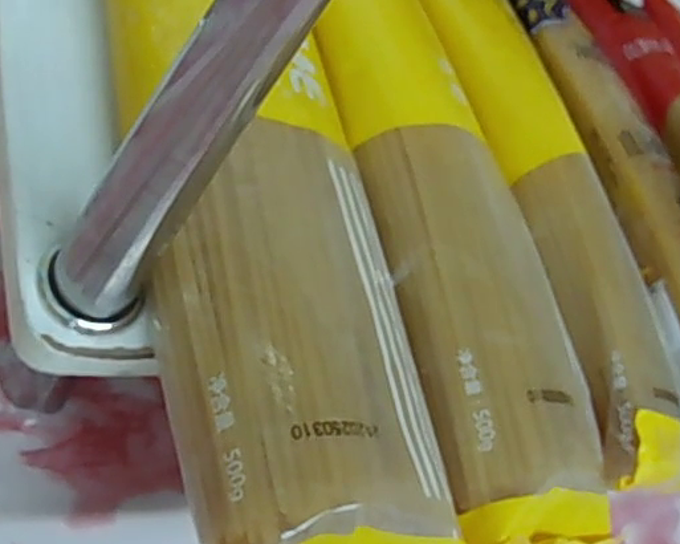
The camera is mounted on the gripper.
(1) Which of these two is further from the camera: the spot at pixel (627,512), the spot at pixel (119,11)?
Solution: spot at pixel (627,512)
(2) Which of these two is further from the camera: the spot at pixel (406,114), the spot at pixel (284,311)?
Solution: spot at pixel (406,114)
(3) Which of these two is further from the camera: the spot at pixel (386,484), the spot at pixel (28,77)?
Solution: spot at pixel (28,77)
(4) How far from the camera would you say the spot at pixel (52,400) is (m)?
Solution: 0.282
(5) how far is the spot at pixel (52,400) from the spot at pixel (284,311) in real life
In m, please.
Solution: 0.100
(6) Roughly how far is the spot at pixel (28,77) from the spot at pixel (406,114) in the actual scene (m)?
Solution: 0.125
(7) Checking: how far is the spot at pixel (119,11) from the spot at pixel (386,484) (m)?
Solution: 0.177
